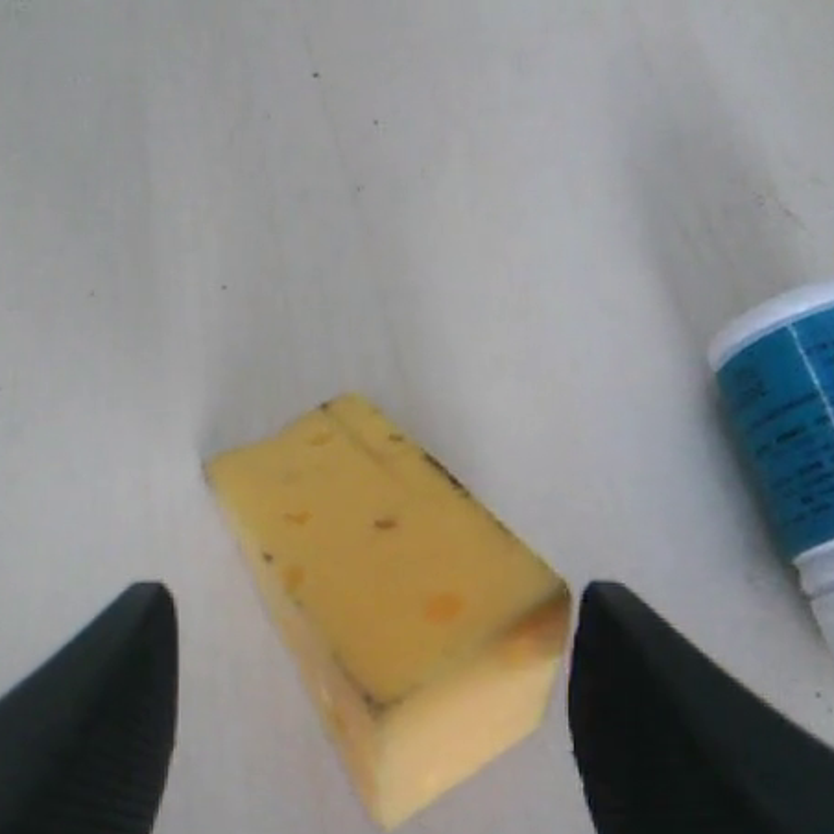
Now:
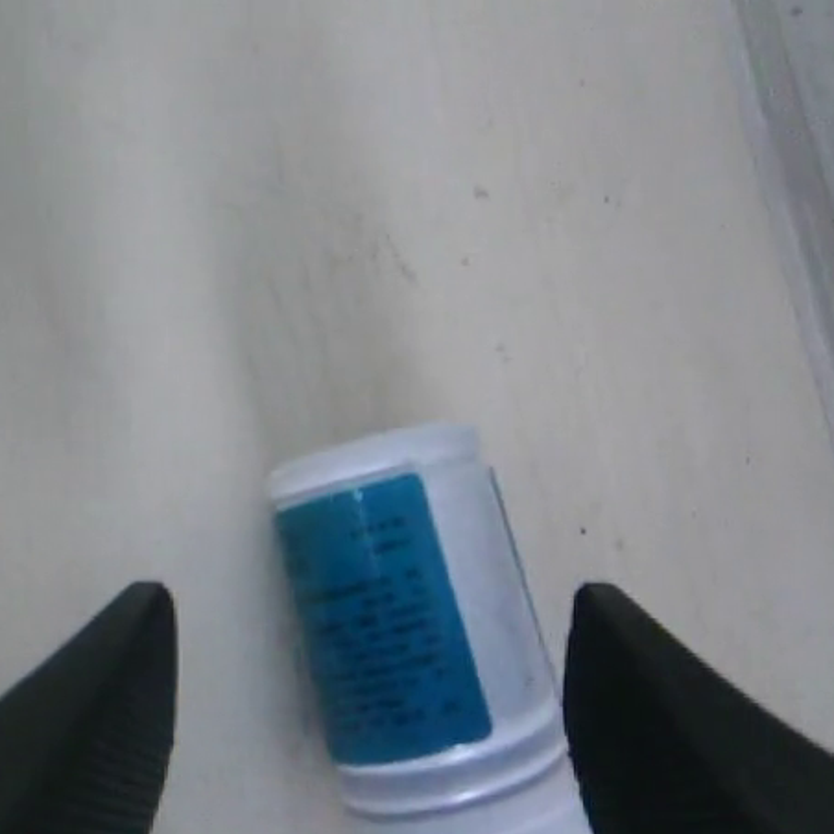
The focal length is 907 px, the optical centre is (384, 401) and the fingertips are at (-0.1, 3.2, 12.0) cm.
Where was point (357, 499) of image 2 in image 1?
[804, 326]
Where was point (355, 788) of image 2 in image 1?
[825, 564]
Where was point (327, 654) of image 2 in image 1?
[788, 457]
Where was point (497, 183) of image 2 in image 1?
out of view
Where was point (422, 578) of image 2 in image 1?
out of view
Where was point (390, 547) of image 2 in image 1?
out of view
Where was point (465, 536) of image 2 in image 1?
out of view
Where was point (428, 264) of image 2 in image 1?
[808, 210]
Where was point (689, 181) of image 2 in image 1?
out of view
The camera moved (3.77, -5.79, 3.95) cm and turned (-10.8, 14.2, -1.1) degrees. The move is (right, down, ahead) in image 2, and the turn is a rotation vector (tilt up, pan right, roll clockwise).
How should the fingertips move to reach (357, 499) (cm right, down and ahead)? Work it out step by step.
In image 1: (804, 326)
Lens distortion: small
Without the rotation = (804, 326) rotated by (10.8, -14.2, 1.1) degrees = (566, 167)
Disparity in y = 167 − 499 = -332 px
Pixels from centre = 167 − 401 = -234 px
Depth = (focal length × move down − pixels from centre × move ahead) / disparity = (907 × (-5.79) − (-234) × 3.95) / (-332) = (-5251.53 − (-924.3)) / (-332) = -4327.23 / (-332) = 13.0 cm
Right of the camera = (x − centre x) × depth / focal length = (357 − 384) × 13.0 / 907 = -0.4 cm
Down from the camera = (y − centre y) × depth / focal length = (499 − 401) × 13.0 / 907 = 1.4 cm
Offset = (right, down, depth) − fingertips = (-0.4, 1.4, 13.0) − (-0.1, 3.2, 12.0) = (-0.3, -1.8, 1.0) cm
Between the fingers? no
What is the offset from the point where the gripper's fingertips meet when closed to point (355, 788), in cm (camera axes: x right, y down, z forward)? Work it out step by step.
In image 1: (825, 564)
Lens distortion: small
Without the rotation = (825, 564) rotated by (10.8, -14.2, 1.1) degrees = (566, 390)
Disparity in y = 390 − 788 = -398 px
Pixels from centre = 390 − 401 = -11 px
Depth = (focal length × move down − pixels from centre × move ahead) / disparity = (907 × (-5.79) − (-11) × 3.95) / (-398) = (-5251.53 − (-43.45)) / (-398) = -5208.08 / (-398) = 13.1 cm
Right of the camera = (x − centre x) × depth / focal length = (355 − 384) × 13.1 / 907 = -0.4 cm
Down from the camera = (y − centre y) × depth / focal length = (788 − 401) × 13.1 / 907 = 5.6 cm
Offset = (right, down, depth) − fingertips = (-0.4, 5.6, 13.1) − (-0.1, 3.2, 12.0) = (-0.3, 2.4, 1.1) cm
Between the fingers? no
